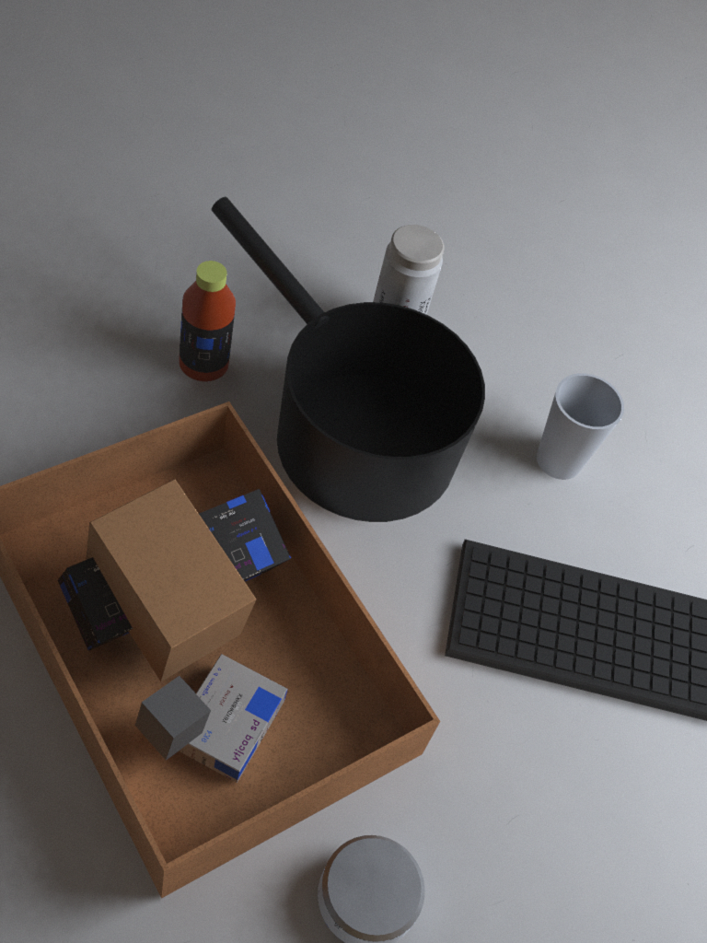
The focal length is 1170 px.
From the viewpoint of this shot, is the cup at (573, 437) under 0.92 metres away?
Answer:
no
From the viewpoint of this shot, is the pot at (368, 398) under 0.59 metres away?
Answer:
no
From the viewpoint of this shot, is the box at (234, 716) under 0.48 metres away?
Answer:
no
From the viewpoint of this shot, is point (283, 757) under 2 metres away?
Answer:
yes
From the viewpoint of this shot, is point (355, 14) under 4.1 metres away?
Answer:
yes
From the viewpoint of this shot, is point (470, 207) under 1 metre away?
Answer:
no
